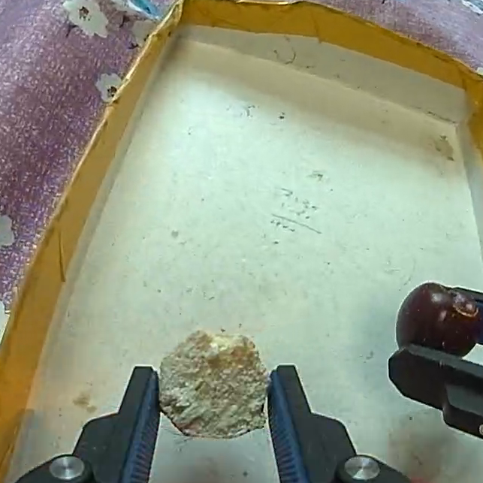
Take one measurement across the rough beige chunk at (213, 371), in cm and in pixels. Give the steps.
Actual size ≈ 2.8 cm
Endpoints: (210, 438), (216, 332)
Size in the image = √((216 - 210)² + (438 - 332)²) = 106 px
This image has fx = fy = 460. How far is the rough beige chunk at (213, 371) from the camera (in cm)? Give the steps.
Depth = focal length · actual size / size in the image = 460 · 2.8 / 106 = 12.2 cm
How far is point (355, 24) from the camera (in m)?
0.215
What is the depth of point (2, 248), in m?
0.161
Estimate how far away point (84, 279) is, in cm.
16.3
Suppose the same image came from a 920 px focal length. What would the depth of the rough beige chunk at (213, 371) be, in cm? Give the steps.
Depth = focal length · actual size / size in the image = 920 · 2.8 / 106 = 24.3 cm
